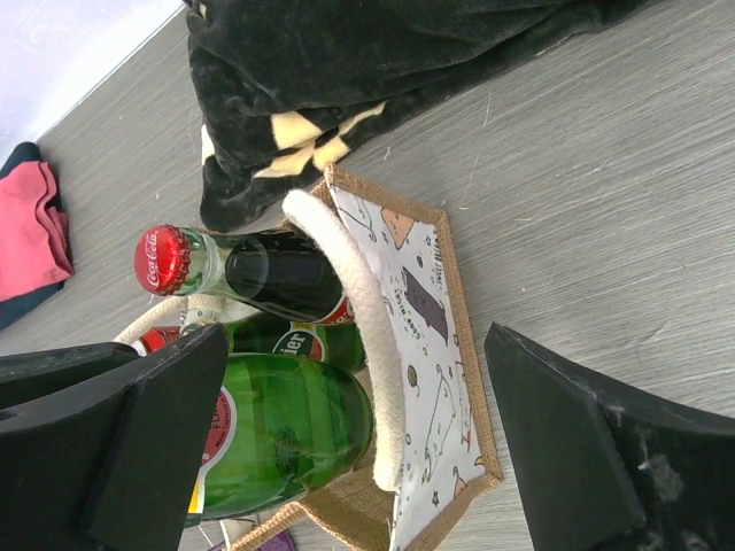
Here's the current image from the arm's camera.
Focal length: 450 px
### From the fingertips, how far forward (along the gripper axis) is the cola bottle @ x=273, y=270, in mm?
60

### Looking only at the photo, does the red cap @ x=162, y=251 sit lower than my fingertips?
no

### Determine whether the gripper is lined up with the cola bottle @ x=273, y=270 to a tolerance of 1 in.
no

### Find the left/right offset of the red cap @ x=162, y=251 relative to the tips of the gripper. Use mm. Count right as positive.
-73

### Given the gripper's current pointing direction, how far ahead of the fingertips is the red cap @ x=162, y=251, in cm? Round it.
4

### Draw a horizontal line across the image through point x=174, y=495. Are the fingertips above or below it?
above

